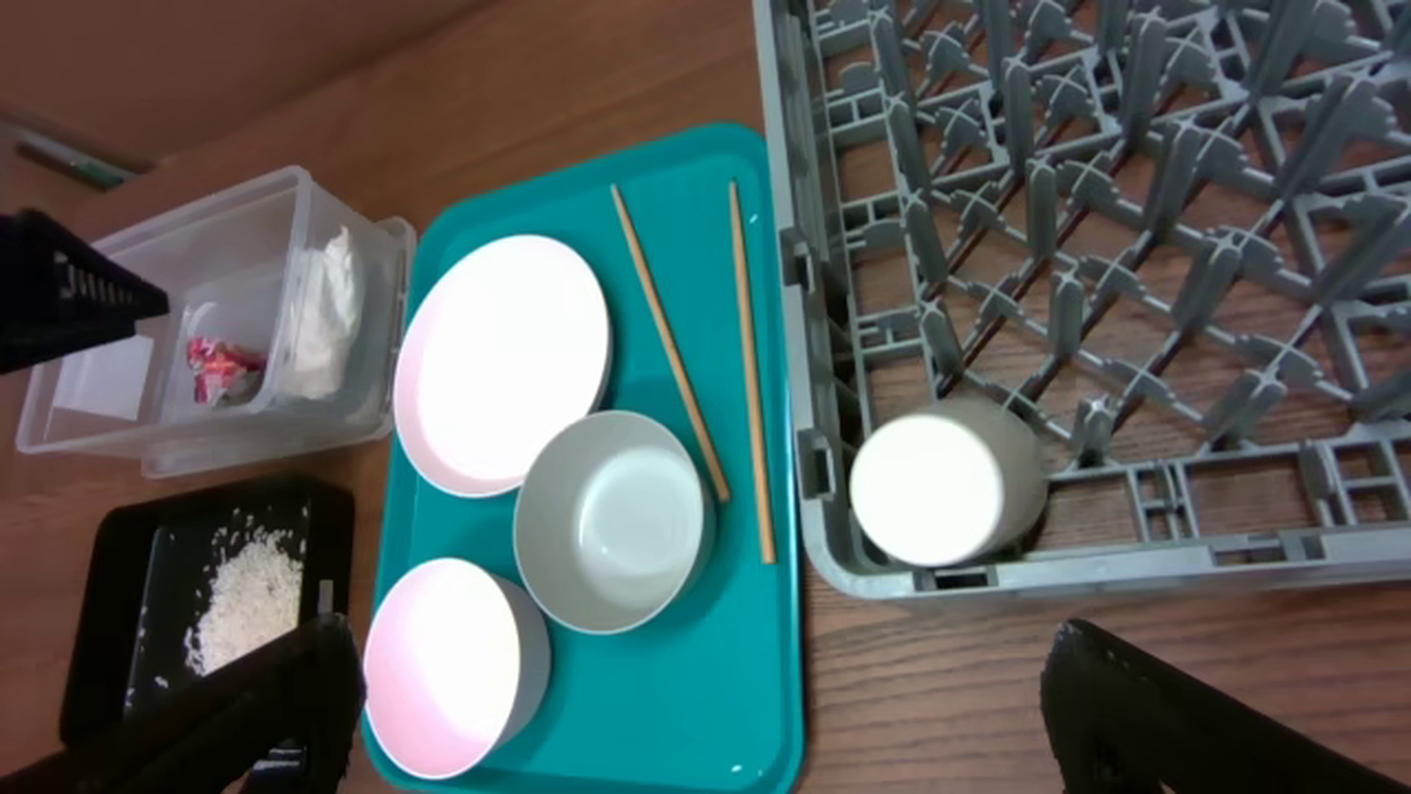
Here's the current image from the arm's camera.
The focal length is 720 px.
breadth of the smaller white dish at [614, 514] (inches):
4.6
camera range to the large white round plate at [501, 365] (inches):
20.0
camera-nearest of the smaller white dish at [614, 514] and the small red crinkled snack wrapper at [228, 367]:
smaller white dish
